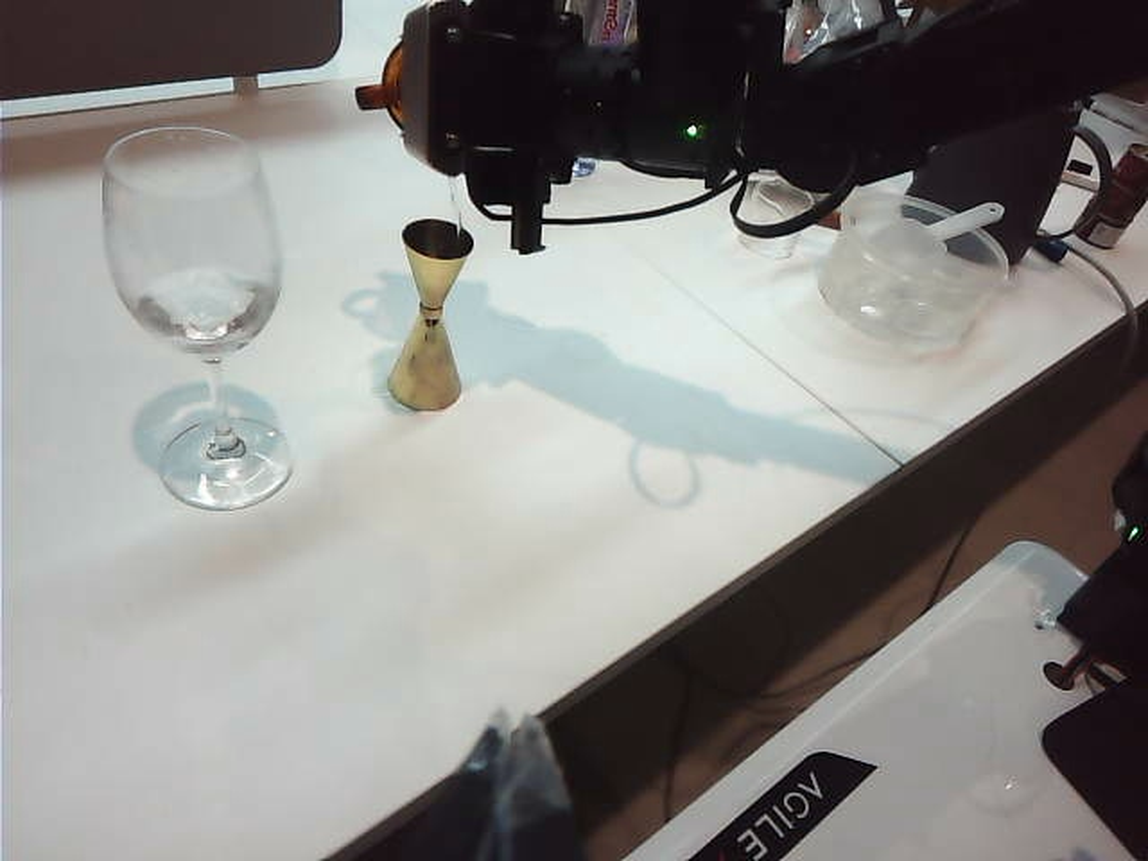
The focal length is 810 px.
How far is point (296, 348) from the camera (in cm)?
58.8
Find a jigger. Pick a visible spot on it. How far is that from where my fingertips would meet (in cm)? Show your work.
Where the fingertips would meet: at (509, 759), depth ≈ 9.5 cm
Jigger: at (424, 375), depth ≈ 55.9 cm
Forward = object depth − fingertip depth = 55.9 − 9.5 = 46.4 cm
Right of the fingertips ≈ -10.4 cm
Down from the fingertips ≈ -7.7 cm
Distance = √(forward² + right² + down²) = √(46.4² + (-10.4)² + (-7.7)²) = 48.2 cm
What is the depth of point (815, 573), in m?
1.327
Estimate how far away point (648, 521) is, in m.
0.539
